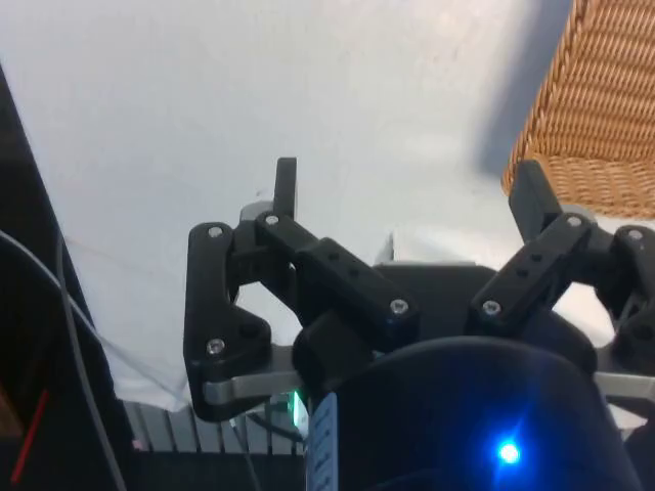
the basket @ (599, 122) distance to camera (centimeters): 58.6
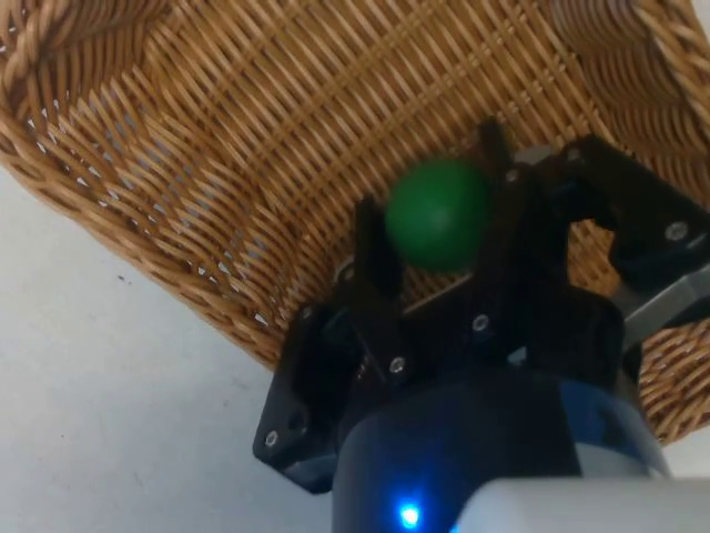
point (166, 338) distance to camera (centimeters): 34.3
